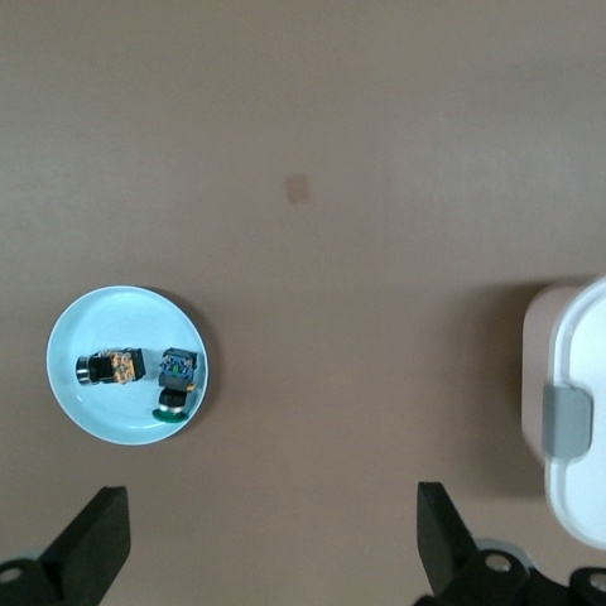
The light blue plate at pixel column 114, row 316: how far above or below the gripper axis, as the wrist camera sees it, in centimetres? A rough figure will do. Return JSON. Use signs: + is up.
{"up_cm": 2}
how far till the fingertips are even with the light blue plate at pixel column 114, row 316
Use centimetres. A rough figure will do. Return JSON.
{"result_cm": 40}
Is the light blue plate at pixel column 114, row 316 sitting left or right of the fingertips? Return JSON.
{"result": "left"}
